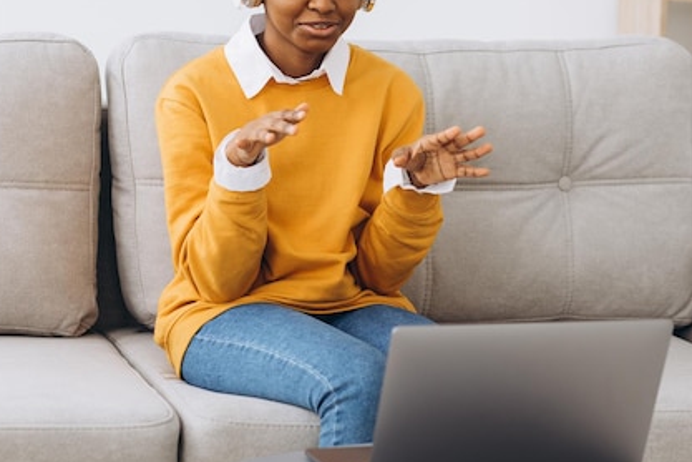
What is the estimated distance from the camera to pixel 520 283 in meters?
2.32

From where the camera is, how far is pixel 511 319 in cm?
235

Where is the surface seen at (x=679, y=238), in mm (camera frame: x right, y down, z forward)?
(557, 13, 2367)

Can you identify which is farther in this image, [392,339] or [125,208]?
[125,208]

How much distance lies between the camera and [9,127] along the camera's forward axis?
7.26 ft

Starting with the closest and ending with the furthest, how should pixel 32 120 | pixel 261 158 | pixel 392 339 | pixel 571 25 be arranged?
pixel 392 339
pixel 261 158
pixel 32 120
pixel 571 25

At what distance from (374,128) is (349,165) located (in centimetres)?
7

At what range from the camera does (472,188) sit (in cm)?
232

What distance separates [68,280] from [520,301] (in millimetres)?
722

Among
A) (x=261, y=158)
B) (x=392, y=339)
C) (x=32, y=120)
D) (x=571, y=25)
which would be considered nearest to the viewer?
(x=392, y=339)

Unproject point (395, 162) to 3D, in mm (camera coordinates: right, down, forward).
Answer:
(66, -91, 1875)

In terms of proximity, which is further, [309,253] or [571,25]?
[571,25]

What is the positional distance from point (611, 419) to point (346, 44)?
936mm

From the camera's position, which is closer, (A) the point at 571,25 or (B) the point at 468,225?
(B) the point at 468,225

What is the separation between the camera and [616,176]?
2379 millimetres

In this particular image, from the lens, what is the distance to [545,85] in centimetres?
237

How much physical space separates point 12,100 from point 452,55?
0.72 meters

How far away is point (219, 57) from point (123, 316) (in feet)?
1.74

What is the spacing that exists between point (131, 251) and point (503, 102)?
2.13ft

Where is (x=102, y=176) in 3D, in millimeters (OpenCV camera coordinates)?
(-400, -89, 2351)

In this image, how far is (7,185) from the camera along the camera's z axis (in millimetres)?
2215

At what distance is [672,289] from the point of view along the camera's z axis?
2.35 meters

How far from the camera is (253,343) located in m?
1.86
